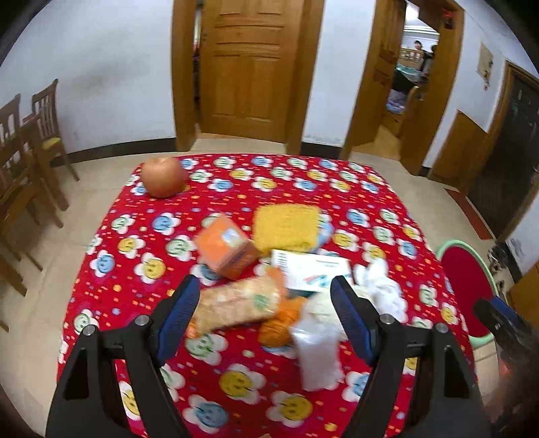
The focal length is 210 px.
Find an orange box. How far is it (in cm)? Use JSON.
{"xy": [225, 248], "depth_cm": 18.2}
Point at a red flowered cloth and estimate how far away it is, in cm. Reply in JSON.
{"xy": [229, 386], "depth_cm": 13.9}
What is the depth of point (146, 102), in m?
1.15
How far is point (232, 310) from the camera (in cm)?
16.9
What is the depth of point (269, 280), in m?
0.18
